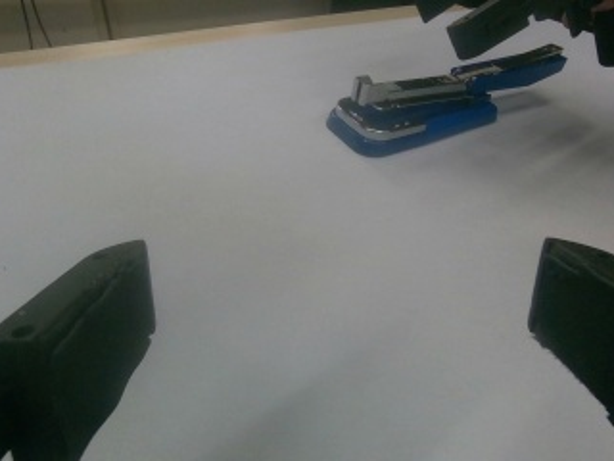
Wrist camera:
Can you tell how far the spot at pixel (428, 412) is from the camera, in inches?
roughly 6.0 in
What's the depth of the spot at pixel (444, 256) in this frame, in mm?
roughly 214 mm
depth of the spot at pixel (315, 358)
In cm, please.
roughly 16.4 cm
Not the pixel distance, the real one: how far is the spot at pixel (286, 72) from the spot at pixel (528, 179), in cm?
roughly 21.2 cm
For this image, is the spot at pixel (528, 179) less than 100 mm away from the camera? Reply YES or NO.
NO
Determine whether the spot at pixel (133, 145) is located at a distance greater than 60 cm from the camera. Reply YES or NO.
NO
